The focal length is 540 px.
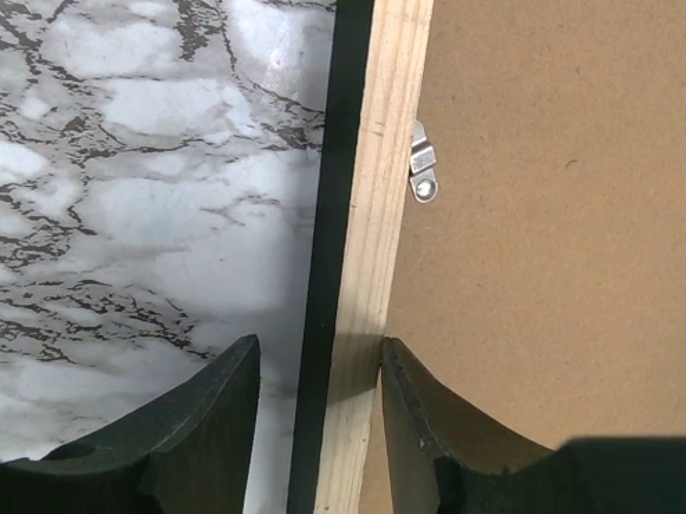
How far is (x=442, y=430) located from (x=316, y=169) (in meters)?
0.083

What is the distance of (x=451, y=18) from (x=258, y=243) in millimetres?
76

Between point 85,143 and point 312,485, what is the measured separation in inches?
4.34

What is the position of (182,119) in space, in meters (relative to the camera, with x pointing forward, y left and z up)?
(0.127, 0.037, 0.032)

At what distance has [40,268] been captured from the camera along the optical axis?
4.87 inches

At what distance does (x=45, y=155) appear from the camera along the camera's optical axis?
0.387 feet

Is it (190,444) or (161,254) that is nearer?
(190,444)

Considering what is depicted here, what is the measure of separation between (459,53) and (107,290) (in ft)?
0.354

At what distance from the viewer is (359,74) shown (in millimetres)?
128

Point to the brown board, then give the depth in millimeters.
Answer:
(588, 191), 174 millimeters

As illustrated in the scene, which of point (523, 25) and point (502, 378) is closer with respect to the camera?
point (523, 25)

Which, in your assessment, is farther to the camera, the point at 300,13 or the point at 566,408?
the point at 566,408

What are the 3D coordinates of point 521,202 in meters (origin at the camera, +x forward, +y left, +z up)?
(0.166, -0.054, 0.016)

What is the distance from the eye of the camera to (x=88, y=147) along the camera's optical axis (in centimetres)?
12.1

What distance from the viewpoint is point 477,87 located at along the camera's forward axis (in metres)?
0.149

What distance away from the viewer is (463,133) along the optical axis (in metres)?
0.151

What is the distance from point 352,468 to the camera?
0.518ft

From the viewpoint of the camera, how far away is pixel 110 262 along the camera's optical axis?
5.10 inches
